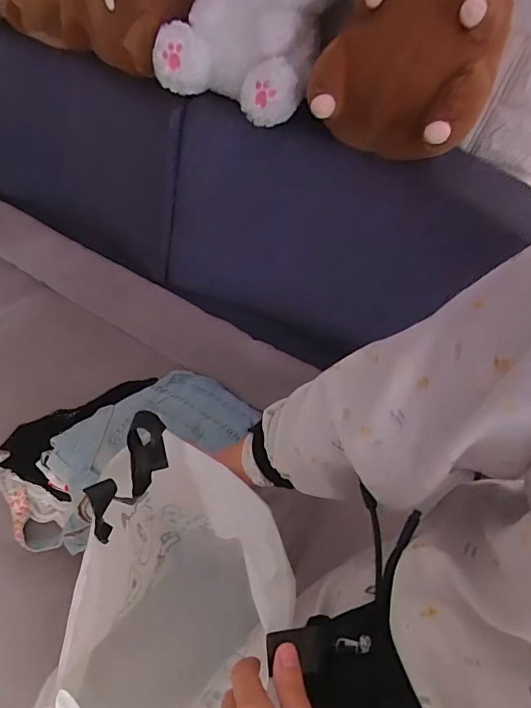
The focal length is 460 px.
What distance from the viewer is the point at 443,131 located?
60.3cm

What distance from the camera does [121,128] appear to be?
76.2cm

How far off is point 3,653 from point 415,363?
24.68 inches

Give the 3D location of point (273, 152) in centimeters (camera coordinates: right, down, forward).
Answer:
(0.0, -27.7, 70.1)

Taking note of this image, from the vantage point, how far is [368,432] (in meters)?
0.342

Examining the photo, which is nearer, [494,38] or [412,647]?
[412,647]

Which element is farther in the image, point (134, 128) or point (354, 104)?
point (134, 128)

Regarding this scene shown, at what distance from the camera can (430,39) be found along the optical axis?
56.1 cm

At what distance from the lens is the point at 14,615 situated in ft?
1.820

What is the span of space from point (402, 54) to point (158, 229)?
1.514ft

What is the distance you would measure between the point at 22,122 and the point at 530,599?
97.5 cm

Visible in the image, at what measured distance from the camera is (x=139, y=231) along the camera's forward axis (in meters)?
0.868

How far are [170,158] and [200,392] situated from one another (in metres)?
0.383

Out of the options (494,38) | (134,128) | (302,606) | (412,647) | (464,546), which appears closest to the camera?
(412,647)

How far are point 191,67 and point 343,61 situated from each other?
0.221 m

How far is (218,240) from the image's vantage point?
0.843m

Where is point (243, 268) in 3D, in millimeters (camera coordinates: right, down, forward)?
(-51, -147, 867)

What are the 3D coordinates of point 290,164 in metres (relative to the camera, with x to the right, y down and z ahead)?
(0.024, -0.262, 0.708)

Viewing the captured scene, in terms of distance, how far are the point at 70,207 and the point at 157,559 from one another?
0.700 m

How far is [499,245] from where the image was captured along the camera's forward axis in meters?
0.681

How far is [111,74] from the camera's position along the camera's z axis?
0.742 meters

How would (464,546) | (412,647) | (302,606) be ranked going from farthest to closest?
(302,606)
(464,546)
(412,647)
